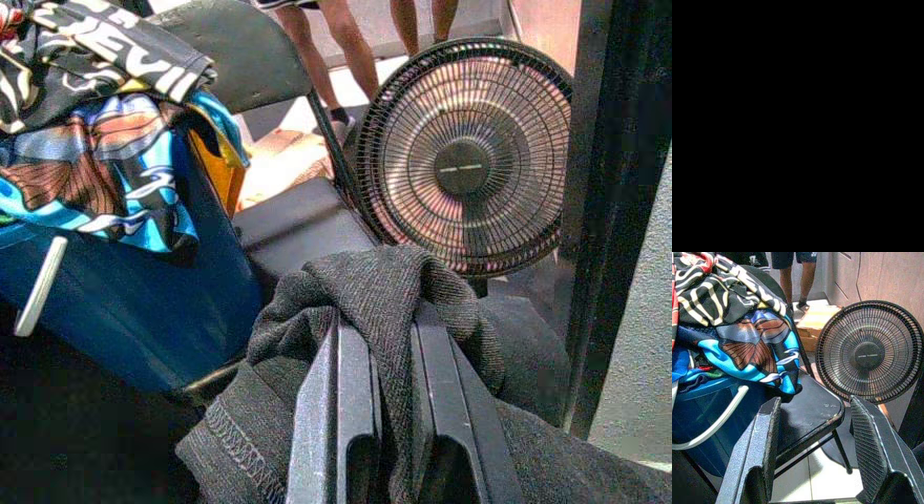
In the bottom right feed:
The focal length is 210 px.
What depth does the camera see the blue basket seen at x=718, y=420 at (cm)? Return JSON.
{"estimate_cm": 30.9}

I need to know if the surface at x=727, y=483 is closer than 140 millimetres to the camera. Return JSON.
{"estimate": true}

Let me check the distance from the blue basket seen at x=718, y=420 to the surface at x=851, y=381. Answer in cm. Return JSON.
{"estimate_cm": 50.8}

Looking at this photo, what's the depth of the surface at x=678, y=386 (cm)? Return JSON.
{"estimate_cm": 26.7}

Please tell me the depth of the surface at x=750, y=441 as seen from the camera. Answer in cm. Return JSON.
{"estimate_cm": 7.5}

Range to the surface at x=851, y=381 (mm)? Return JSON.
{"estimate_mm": 722}

